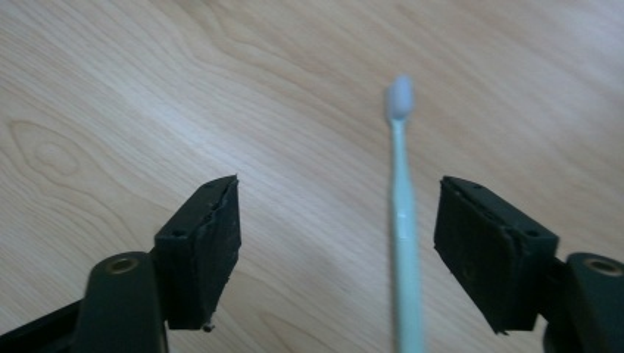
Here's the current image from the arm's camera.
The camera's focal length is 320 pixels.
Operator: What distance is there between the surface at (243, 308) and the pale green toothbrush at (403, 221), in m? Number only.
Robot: 0.098
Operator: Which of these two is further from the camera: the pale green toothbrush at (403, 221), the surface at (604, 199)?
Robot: surface at (604, 199)
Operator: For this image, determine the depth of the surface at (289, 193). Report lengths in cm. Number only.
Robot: 18.0
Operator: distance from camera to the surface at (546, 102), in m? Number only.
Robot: 0.232
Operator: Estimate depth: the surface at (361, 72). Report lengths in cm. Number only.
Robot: 21.4
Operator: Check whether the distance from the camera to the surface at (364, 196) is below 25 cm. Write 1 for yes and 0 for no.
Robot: 1
